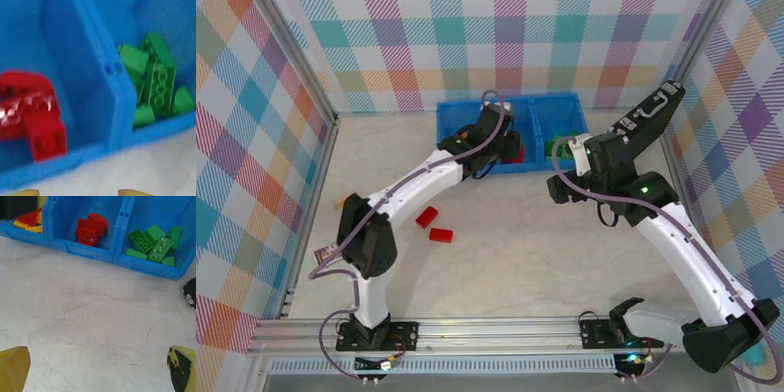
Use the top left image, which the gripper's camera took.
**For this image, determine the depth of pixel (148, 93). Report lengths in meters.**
about 0.352 m

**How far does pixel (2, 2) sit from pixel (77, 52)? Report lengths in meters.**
about 0.130 m

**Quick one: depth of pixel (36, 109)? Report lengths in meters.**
about 0.281 m

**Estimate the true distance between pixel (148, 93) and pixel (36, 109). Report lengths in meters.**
about 0.146 m

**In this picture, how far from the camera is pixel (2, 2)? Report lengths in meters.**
about 0.334 m

